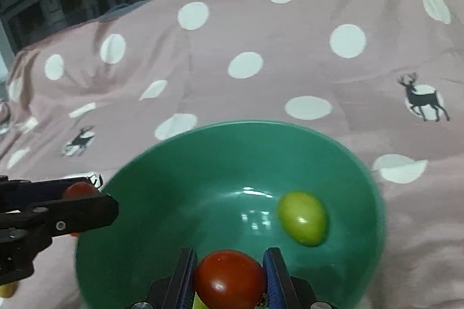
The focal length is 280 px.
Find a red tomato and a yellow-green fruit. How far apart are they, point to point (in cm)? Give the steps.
Red tomato: at (228, 280), depth ≈ 10.4 cm
Yellow-green fruit: at (301, 213), depth ≈ 21.8 cm
Gap in the image plane ≈ 5.9 cm
Depth gap = 21.8 - 10.4 = 11.4 cm
Straight-line distance = √(gap in the image plane² + depth gap²) = √(5.9² + 11.4²) = 12.8 cm
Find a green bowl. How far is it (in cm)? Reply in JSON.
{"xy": [207, 189], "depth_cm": 27.9}
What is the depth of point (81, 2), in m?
0.99
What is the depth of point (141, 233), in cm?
24.5
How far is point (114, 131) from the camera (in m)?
0.47
